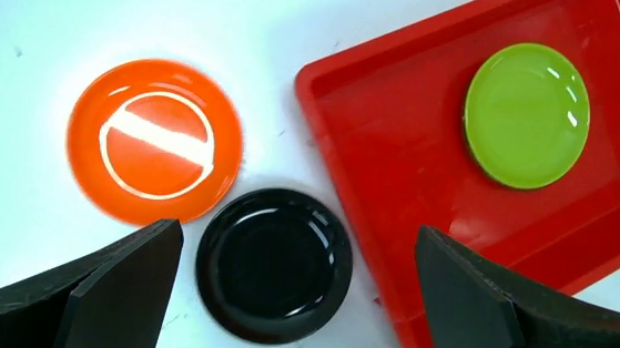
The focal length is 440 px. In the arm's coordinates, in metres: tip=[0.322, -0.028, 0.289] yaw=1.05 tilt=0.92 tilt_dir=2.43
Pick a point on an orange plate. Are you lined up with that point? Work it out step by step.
Orange plate: at (154, 141)
Where the gripper would land, going straight down: (240, 206)
Gap right in the picture ≈ -0.078 m
Gap up in the picture ≈ 0.059 m
Picture right, in the arm's axes = (cos(yaw), sin(yaw)) = (cos(1.05), sin(1.05)) = (0.498, 0.867)
Picture up, in the arm's axes = (-sin(yaw), cos(yaw)) = (-0.867, 0.498)
Move = gap right × picture right + gap up × picture up = -0.078 × (0.498, 0.867) + 0.059 × (-0.867, 0.498) = (-0.090, -0.038) m
Goal = tip + move = (0.322, -0.028) + (-0.090, -0.038) = (0.232, -0.066) m
Distance to move = √((-0.090)² + (-0.038)²) = 0.098 m
Lined up (within 0.02 m)? 0.098 ≥ 0.02, so no
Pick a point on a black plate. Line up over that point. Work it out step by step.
Black plate: at (275, 265)
Where the gripper would land, going straight down: (240, 206)
Gap right in the picture ≈ 0.036 m
Gap up in the picture ≈ -0.058 m
Picture right, in the arm's axes = (cos(yaw), sin(yaw)) = (cos(1.05), sin(1.05)) = (0.498, 0.867)
Picture up, in the arm's axes = (-sin(yaw), cos(yaw)) = (-0.867, 0.498)
Move = gap right × picture right + gap up × picture up = 0.036 × (0.498, 0.867) + (-0.058) × (-0.867, 0.498) = (0.068, 0.002) m
Goal = tip + move = (0.322, -0.028) + (0.068, 0.002) = (0.390, -0.026) m
Distance to move = √(0.068² + 0.002²) = 0.068 m
Lined up before moving (within 0.02 m)? 0.068 ≥ 0.02, so no
